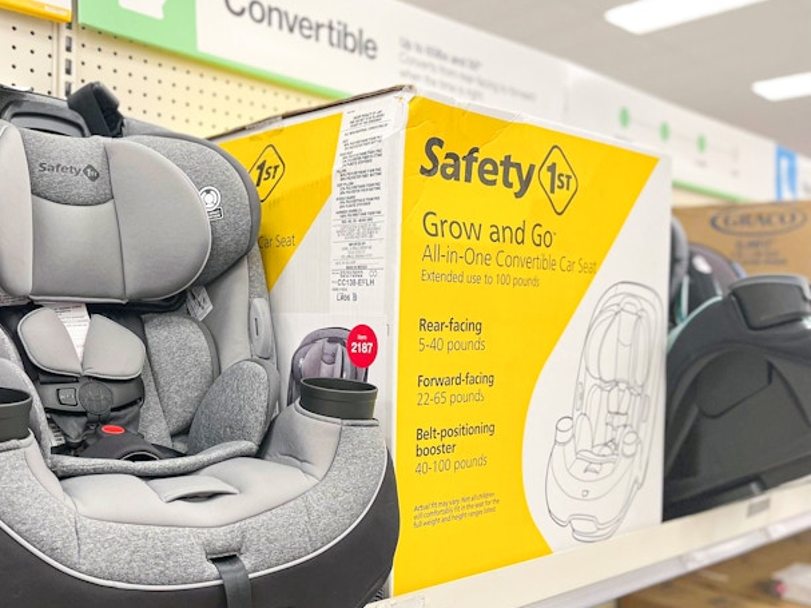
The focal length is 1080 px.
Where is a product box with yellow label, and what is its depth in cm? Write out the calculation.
Location: (477, 313)
Opposite edges: (349, 100), (605, 537)
Apparent size = sqrt((605 - 349)^2 + (537 - 100)^2) = 506 px
Actual size ≈ 66.7 cm
Depth = focal length * actual size / apparent size = 1080 * 66.7 / 506 = 142.4 cm
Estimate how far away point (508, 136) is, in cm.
140.9
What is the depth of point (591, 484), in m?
1.569
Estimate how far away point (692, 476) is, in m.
1.728
